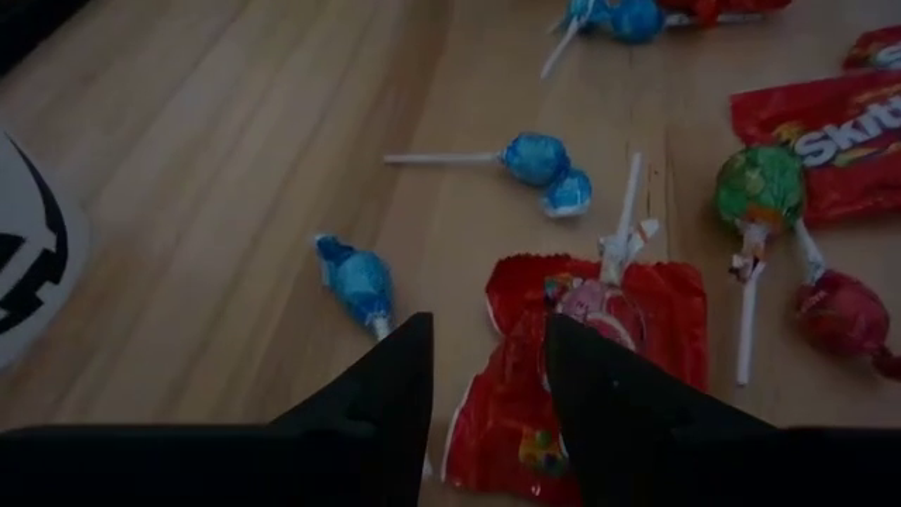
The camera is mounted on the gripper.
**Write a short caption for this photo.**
A robot gripper hovers over assorted candy on a wooden surface.

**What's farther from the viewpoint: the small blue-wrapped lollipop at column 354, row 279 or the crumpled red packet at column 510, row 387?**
The small blue-wrapped lollipop

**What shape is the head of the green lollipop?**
It is round, like a ball.

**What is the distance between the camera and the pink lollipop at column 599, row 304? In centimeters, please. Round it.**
13 cm

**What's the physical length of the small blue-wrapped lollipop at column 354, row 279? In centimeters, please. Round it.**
4 cm

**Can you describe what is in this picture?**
A dark gripper reaches over a wooden surface scattered with wrapped lollipops and red candy packets, with part of a white object with black markings at the left edge.

